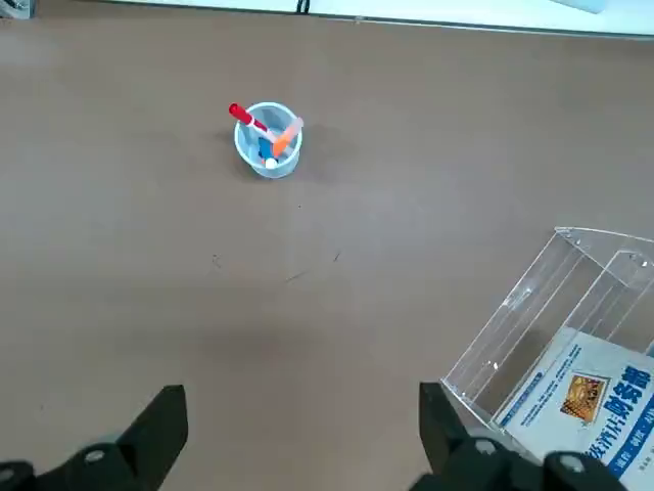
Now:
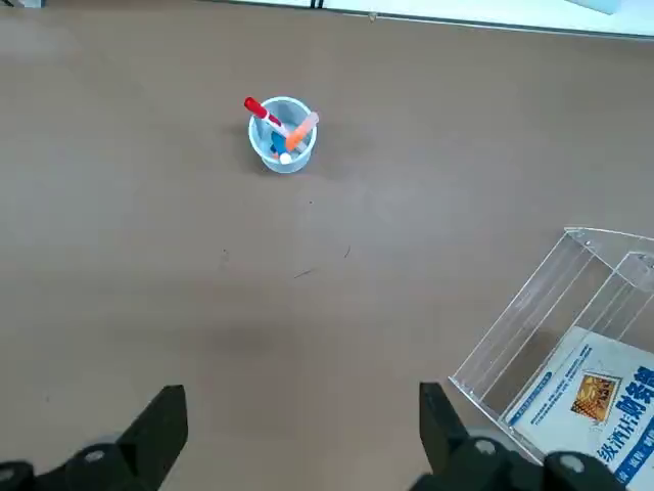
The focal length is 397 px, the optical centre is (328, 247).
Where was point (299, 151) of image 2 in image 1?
[286, 156]
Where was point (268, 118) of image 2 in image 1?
[253, 123]
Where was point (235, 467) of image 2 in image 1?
[229, 473]
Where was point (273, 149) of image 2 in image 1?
[260, 155]
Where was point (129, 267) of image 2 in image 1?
[119, 274]
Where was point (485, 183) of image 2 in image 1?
[474, 184]
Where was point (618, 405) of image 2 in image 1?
[606, 405]
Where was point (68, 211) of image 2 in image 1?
[59, 219]
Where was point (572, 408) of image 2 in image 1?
[562, 409]
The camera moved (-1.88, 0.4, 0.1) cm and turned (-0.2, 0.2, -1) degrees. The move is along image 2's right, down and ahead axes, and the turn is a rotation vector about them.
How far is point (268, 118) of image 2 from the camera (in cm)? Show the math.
Match in image 1: (253, 123)
Lens distortion: small
Corrected for the turn = (253, 123) rotated by (0.2, -0.2, 1) degrees = (254, 120)
Disparity in x = 254 − 268 = -14 px
Pixels from centre = 254 − 328 = -74 px
Depth = (focal length × move right − pixels from centre × move ahead) ÷ disparity = (397 × (-1.88) − (-74) × 0.1) ÷ (-14) = (-746.36 − (-7.4)) ÷ (-14) = -738.96 ÷ (-14) = 52.8 cm
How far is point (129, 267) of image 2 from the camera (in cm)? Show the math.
Match in image 1: (119, 274)
Lens distortion: small
Corrected for the turn = (119, 274) rotated by (0.2, -0.2, 1) degrees = (117, 269)
Disparity in x = 117 − 129 = -12 px
Pixels from centre = 117 − 328 = -211 px
Depth = (focal length × move right − pixels from centre × move ahead) ÷ disparity = (397 × (-1.88) − (-211) × 0.1) ÷ (-12) = (-746.36 − (-21.1)) ÷ (-12) = -725.26 ÷ (-12) = 60.4 cm
